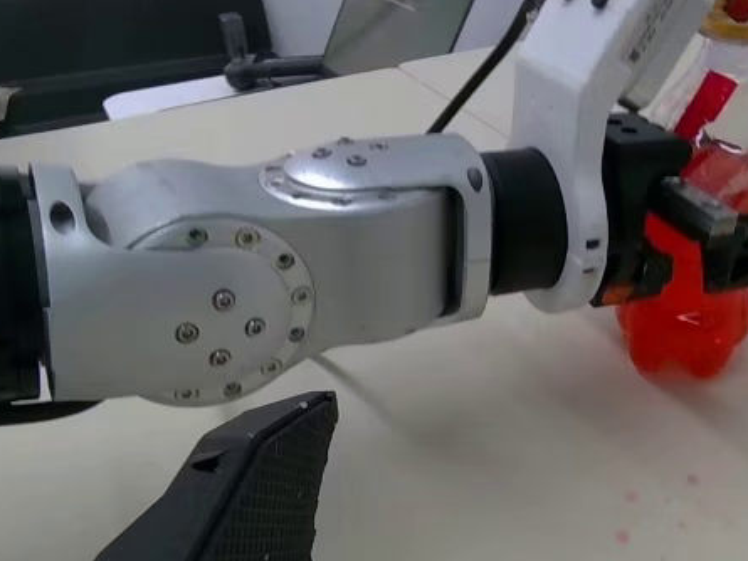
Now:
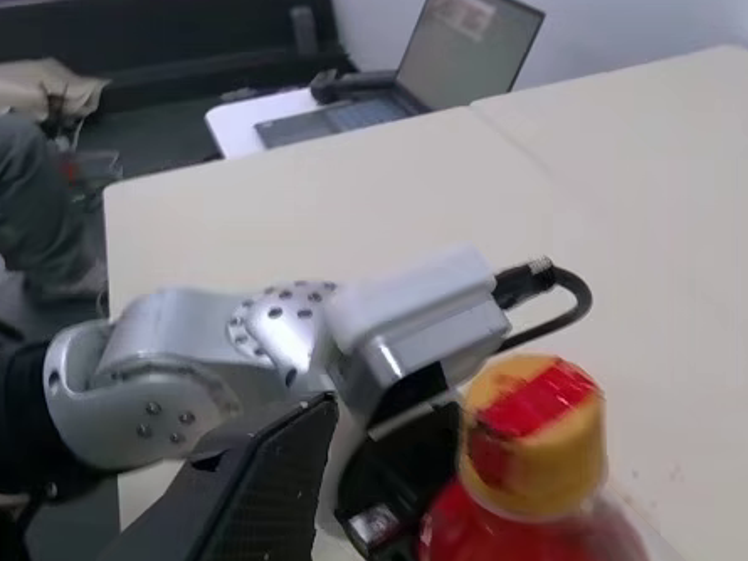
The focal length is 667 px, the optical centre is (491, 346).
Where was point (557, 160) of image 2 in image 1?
hidden
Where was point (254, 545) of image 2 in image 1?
on the gripper
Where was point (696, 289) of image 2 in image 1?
hidden
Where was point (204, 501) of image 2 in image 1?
on the gripper
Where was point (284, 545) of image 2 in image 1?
on the gripper
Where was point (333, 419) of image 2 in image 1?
on the gripper
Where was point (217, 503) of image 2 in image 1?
on the gripper
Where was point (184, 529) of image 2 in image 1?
on the gripper
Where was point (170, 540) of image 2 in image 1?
on the gripper
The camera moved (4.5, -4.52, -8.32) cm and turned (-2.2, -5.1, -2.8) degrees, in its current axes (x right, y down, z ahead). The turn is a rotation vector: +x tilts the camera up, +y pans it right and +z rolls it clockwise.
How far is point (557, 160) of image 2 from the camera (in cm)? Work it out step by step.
Match in image 1: hidden, so can't triangulate
Estimated depth ≈ 63.3 cm
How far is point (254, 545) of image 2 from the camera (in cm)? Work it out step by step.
Match in image 1: it moves with the camera, so can't triangulate
Estimated depth ≈ 7.3 cm
